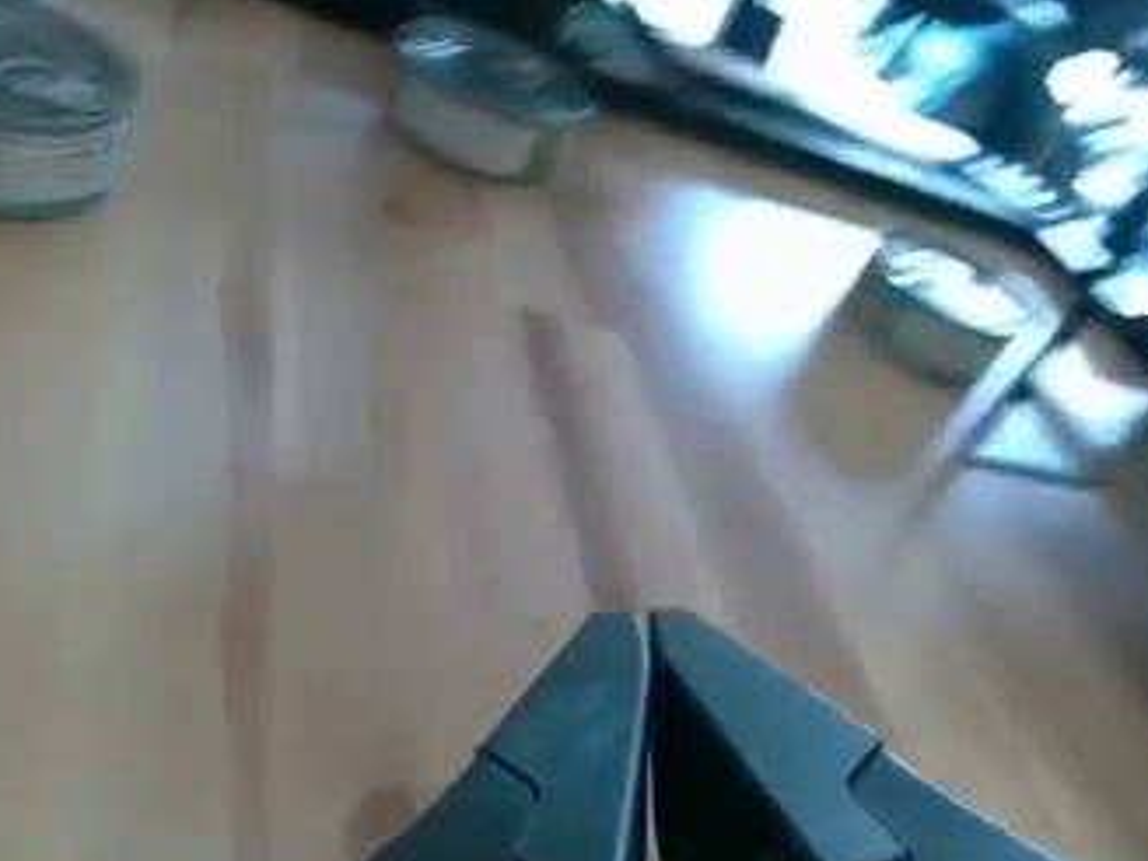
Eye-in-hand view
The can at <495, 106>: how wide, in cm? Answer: 7.8 cm
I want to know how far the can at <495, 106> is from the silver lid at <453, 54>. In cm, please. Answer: 4.3 cm
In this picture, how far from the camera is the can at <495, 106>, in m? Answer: 0.478 m
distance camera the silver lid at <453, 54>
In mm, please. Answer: 501 mm
